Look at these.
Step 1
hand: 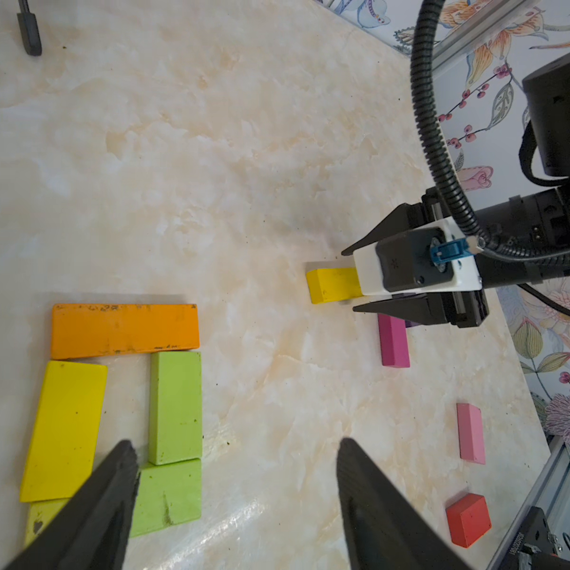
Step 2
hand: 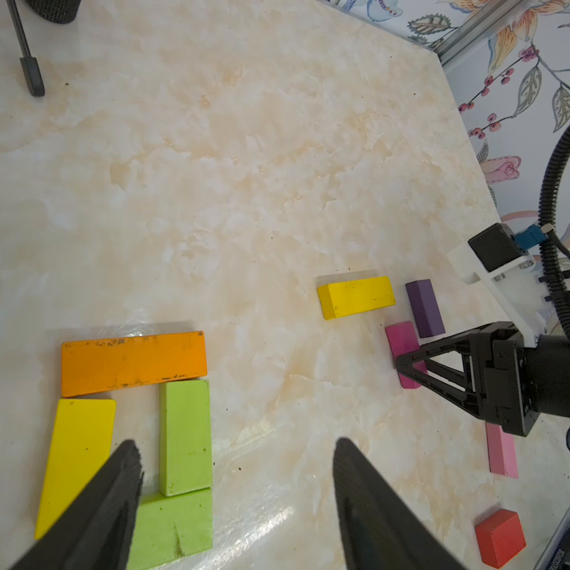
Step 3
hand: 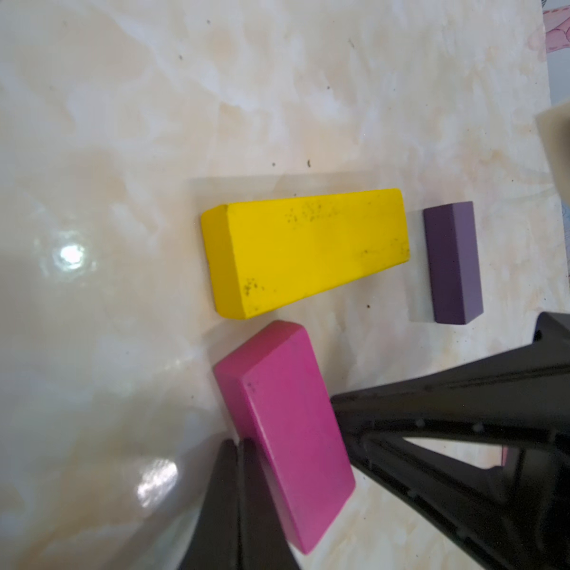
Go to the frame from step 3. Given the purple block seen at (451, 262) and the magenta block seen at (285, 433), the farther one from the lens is the purple block.
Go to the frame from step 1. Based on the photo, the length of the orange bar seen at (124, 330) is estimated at eighty-five millimetres.
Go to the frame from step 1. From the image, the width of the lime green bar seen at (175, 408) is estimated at thirty-two millimetres.
